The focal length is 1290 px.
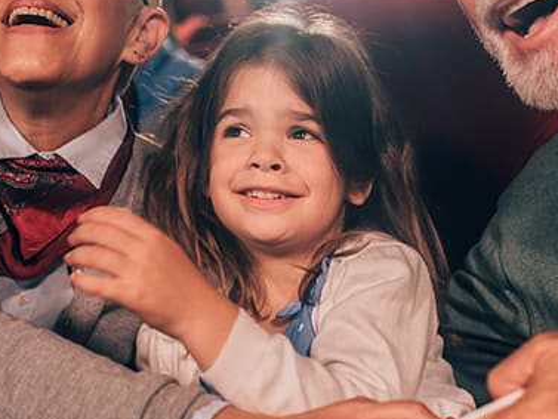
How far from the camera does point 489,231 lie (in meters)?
1.51

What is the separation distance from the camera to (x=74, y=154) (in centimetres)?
146

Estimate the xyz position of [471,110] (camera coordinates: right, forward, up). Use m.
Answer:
(0.25, 1.69, 0.13)

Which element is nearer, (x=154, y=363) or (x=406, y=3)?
(x=154, y=363)

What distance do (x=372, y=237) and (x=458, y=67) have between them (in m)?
0.40

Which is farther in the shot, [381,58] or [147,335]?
[381,58]

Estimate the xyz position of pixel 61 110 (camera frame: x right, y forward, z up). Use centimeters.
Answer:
(-25, 150, 11)

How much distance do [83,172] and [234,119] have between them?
0.61 ft

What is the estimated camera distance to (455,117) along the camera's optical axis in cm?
169

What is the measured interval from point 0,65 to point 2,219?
0.17m

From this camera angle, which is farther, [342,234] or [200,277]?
[342,234]

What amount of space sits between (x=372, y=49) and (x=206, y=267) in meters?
0.41

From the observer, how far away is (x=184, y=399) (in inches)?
44.9

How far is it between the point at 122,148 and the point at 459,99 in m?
0.46

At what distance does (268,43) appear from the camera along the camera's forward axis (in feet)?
4.80

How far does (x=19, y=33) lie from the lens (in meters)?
1.42

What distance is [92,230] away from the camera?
1194mm

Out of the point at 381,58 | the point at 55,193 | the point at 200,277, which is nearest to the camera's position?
the point at 200,277

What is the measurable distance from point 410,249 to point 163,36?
0.43 metres

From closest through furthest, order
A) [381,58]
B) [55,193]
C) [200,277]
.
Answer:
[200,277], [55,193], [381,58]

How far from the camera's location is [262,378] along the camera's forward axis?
3.89 feet

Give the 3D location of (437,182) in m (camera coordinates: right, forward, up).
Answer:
(0.20, 1.66, 0.03)

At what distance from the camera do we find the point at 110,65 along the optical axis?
5.01 feet
